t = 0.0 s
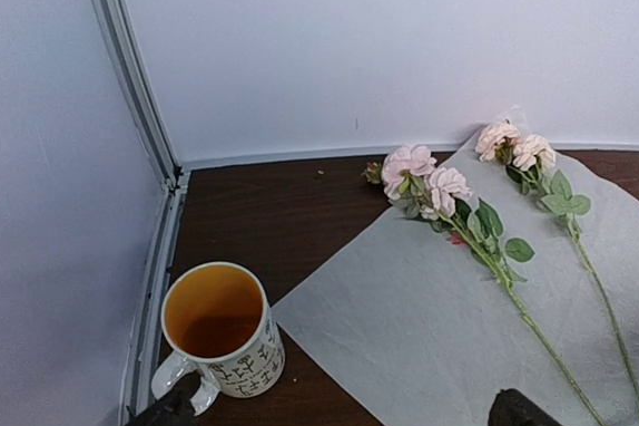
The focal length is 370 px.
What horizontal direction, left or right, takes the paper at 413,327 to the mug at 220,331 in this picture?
left
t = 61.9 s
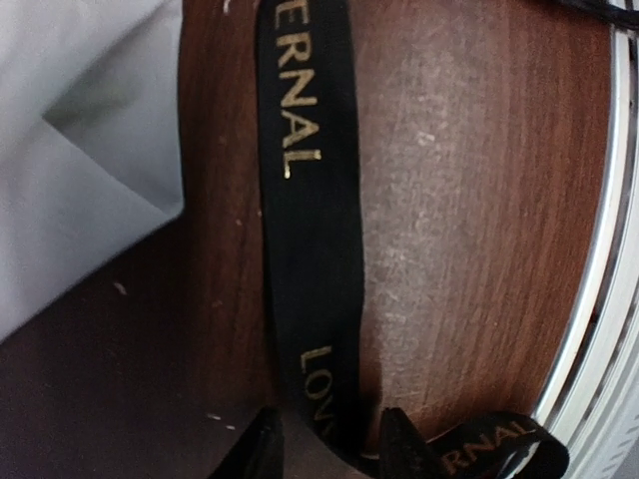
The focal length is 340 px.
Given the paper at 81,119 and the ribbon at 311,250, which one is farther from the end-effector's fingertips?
paper
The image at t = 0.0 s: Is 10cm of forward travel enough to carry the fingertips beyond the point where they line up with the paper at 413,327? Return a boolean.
false
